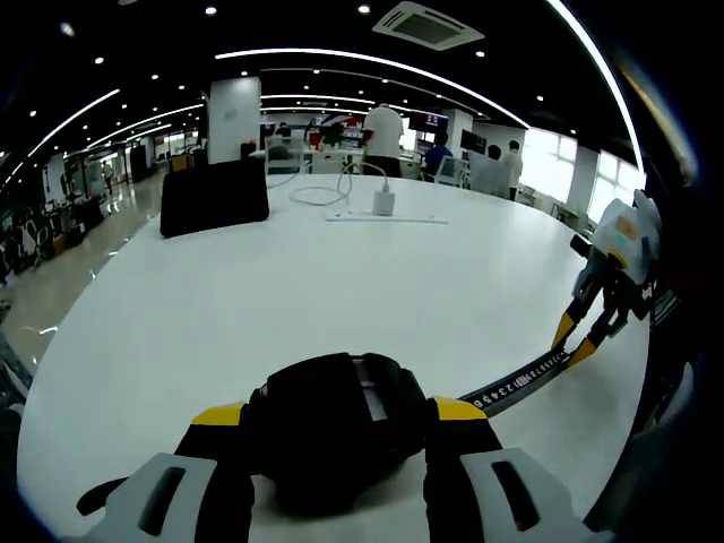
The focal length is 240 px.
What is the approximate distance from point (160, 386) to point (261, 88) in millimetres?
6841

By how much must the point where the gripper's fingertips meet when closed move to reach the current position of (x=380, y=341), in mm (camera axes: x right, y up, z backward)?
(27, 8, -100)

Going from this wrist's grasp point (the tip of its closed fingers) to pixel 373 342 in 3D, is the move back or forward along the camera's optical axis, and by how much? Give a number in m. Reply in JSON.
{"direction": "forward", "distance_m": 0.098}

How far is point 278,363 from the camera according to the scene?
0.18 metres

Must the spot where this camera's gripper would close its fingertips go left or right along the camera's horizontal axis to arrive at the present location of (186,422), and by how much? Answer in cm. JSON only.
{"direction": "left", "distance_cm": 12.0}

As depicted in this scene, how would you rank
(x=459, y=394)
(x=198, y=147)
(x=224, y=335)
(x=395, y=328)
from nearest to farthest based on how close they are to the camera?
(x=459, y=394), (x=224, y=335), (x=395, y=328), (x=198, y=147)

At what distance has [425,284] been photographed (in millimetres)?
299

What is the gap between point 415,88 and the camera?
13.606ft

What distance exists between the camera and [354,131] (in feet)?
16.12

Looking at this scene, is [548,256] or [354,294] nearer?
[354,294]

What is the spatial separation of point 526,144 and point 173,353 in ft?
22.78

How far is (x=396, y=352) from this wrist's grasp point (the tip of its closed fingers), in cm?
9.8

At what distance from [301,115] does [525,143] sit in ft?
19.32

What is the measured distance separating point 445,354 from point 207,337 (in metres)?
0.22

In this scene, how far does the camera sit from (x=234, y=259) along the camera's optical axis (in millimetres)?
316

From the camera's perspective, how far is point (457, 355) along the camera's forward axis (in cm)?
20.3

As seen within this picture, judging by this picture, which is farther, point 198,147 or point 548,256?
point 198,147

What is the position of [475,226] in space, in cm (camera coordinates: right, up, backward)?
(33.4, 15.4, -54.8)

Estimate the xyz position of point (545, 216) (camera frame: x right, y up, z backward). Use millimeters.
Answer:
(1263, 442, -1093)

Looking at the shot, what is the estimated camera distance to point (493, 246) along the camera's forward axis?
0.45m

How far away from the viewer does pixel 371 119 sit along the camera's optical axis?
2595mm

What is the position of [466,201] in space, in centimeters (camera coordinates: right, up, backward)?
(47.1, 33.2, -82.4)

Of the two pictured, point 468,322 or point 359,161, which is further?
point 359,161

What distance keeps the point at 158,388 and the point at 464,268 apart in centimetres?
41.3

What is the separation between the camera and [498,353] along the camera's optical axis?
0.20m

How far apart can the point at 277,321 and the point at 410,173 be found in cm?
364.3

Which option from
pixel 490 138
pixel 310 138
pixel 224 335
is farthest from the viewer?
pixel 490 138
